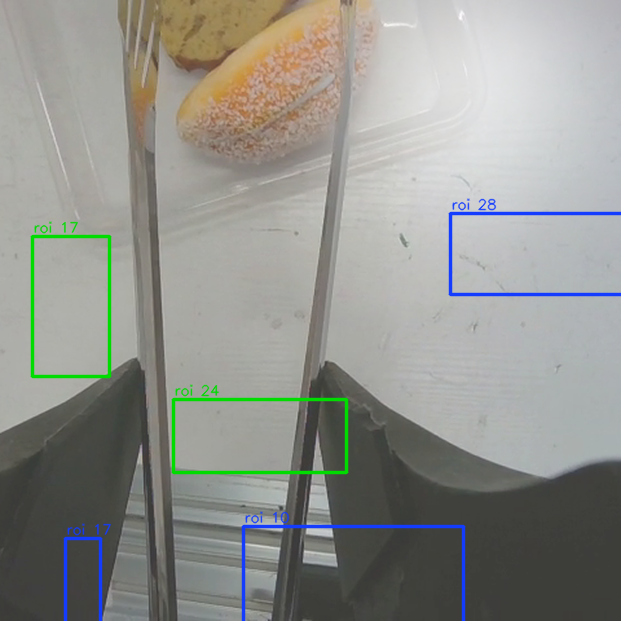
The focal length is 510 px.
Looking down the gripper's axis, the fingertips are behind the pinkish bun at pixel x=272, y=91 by 14.8 cm.
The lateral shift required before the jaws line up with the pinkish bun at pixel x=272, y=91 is 1.4 cm to the right.
